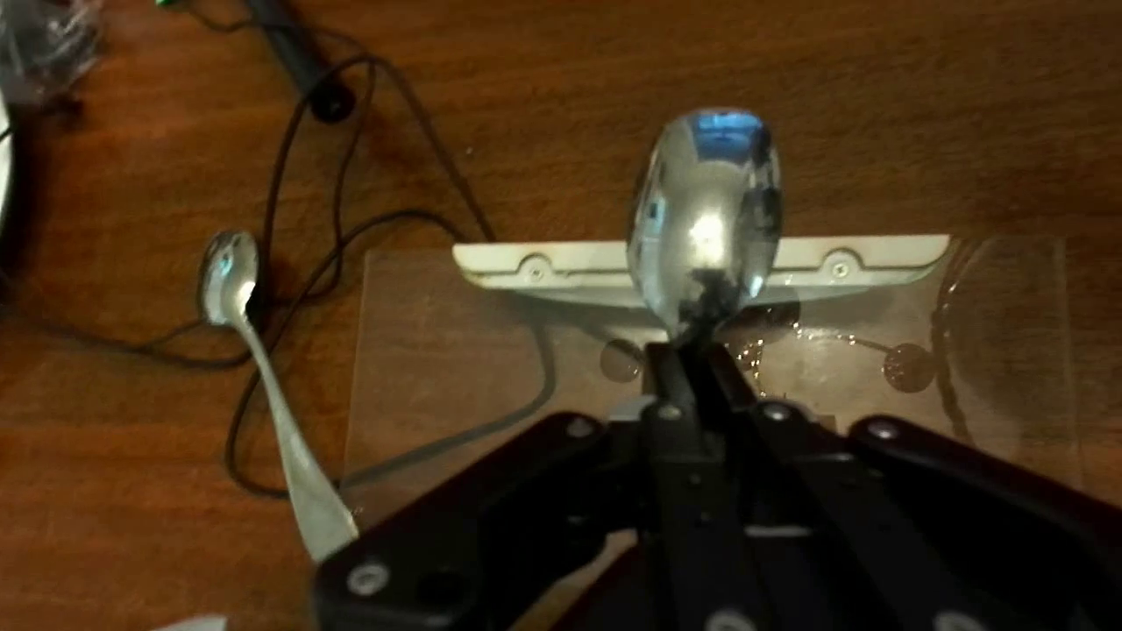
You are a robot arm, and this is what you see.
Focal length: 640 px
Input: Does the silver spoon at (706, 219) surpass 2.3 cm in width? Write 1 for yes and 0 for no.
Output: 1
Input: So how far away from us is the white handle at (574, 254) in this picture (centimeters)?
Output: 26.5
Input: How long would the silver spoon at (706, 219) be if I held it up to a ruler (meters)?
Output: 0.058
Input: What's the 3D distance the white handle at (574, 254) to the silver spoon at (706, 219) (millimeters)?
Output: 118
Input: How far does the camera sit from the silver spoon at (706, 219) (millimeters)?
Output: 151
